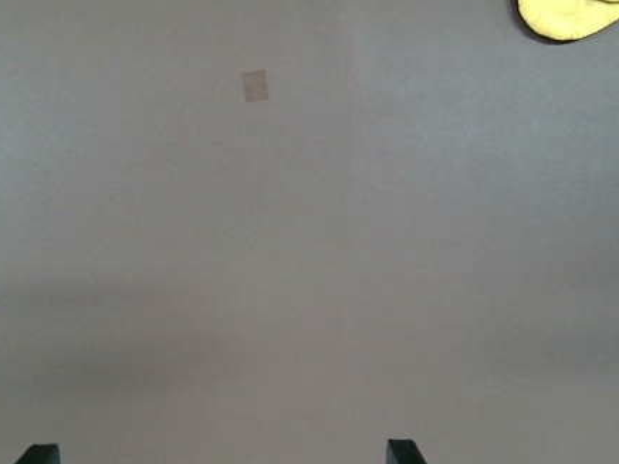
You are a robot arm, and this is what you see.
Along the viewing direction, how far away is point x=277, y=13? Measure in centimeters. 54.9
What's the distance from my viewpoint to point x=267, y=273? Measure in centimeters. 57.1
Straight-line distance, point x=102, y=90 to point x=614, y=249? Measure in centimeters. 54.8
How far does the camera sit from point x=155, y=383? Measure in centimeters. 57.6
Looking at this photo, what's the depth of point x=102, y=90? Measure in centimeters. 54.5
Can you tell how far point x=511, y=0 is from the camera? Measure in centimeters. 56.1
